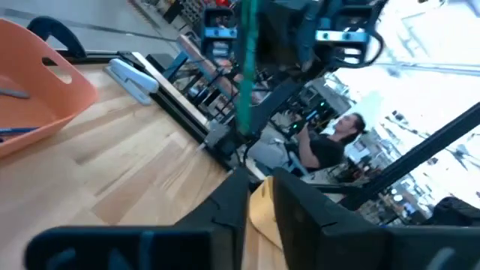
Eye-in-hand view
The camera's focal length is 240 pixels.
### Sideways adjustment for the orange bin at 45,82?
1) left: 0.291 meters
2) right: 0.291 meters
1

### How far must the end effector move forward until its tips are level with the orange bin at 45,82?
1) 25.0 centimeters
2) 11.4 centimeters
1

